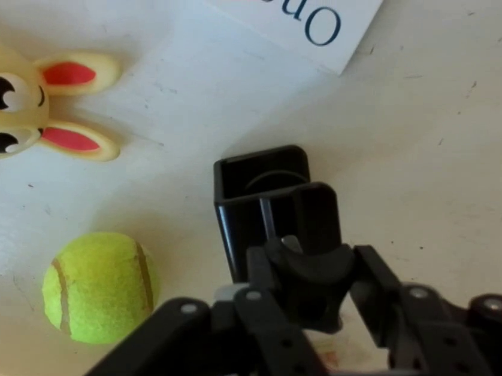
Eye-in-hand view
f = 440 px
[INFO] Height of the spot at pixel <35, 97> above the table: 29 millimeters
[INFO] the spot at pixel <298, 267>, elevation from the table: 111 millimeters
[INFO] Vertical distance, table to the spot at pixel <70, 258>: 44 millimeters
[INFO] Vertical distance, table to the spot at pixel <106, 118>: 0 millimeters
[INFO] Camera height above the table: 249 millimeters
